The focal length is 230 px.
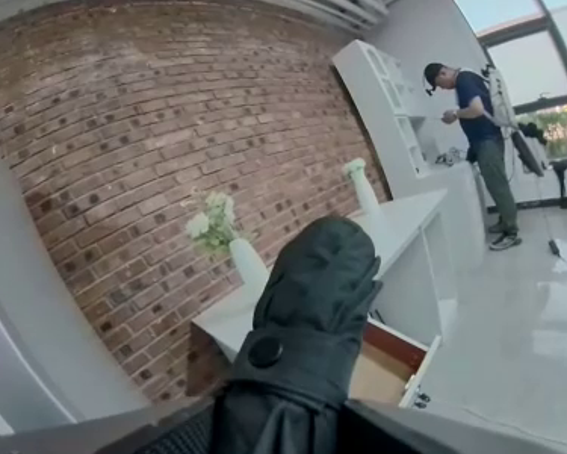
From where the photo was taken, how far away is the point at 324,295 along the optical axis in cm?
10.6

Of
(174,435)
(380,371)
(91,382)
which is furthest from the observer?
(380,371)

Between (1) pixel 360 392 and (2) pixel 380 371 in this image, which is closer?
(1) pixel 360 392

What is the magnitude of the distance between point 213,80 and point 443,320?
5.806ft

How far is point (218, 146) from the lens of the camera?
1.048m

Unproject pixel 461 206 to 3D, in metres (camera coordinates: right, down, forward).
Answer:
(1.283, -0.208, 1.458)

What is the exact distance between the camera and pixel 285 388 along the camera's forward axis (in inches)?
3.24

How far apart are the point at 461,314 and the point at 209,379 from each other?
55.78 inches

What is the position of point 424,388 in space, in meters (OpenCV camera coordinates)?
(0.653, 0.691, 0.769)

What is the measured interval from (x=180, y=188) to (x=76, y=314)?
0.593 meters

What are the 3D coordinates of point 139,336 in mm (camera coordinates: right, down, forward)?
(-523, 369, 673)

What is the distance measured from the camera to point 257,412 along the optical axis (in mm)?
78

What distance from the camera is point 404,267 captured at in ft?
3.278

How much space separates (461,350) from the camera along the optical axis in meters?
0.856

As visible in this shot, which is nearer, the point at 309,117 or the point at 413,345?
the point at 413,345

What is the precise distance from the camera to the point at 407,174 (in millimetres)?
1714

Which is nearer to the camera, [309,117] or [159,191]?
[159,191]

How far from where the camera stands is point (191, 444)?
5.9 centimetres

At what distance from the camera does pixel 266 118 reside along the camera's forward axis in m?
1.264

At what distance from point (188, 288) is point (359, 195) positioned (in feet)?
3.231

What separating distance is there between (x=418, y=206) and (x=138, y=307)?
121.4cm

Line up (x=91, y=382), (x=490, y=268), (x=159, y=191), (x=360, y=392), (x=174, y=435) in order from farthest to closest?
(x=490, y=268)
(x=159, y=191)
(x=360, y=392)
(x=91, y=382)
(x=174, y=435)

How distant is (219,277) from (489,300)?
153.1 cm
